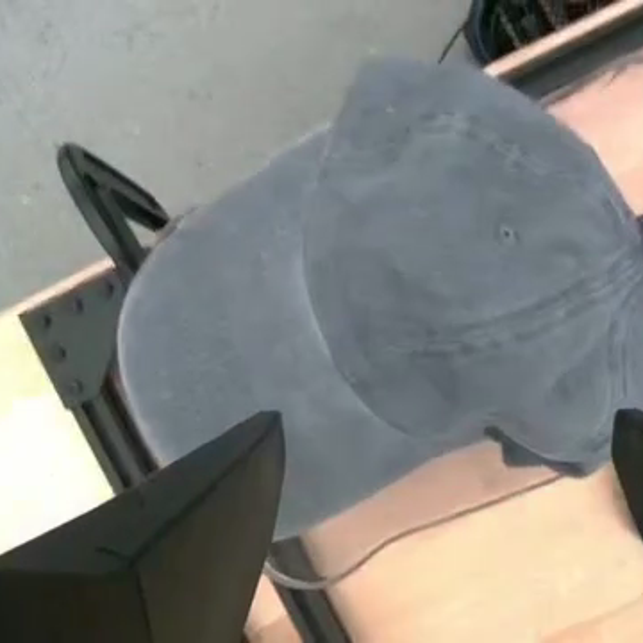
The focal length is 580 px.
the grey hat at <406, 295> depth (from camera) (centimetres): 21.6
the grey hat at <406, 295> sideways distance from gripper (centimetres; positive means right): -0.4
